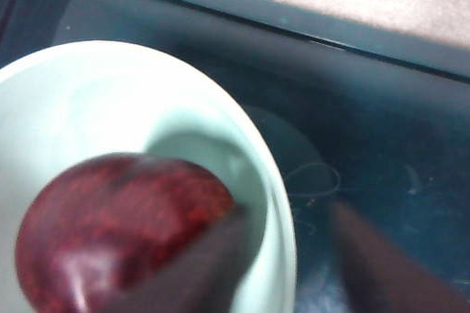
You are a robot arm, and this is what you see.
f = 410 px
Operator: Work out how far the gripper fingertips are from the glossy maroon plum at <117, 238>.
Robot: 48 millimetres.
